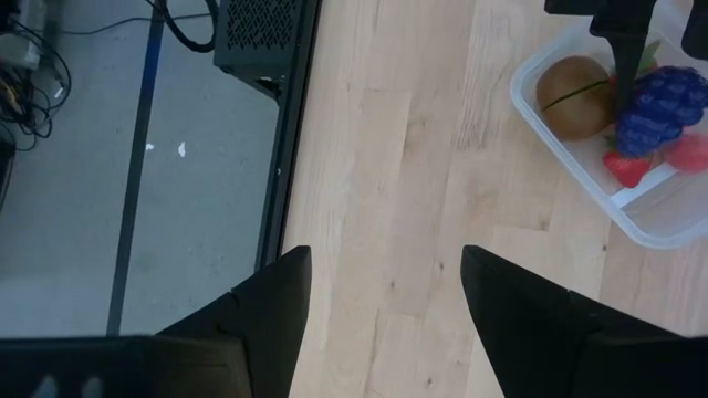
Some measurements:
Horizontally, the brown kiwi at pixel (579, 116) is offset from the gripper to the right.
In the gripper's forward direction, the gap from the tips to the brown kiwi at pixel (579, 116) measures 18.4 centimetres.
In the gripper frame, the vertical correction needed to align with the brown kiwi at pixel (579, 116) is 2.4 centimetres up.
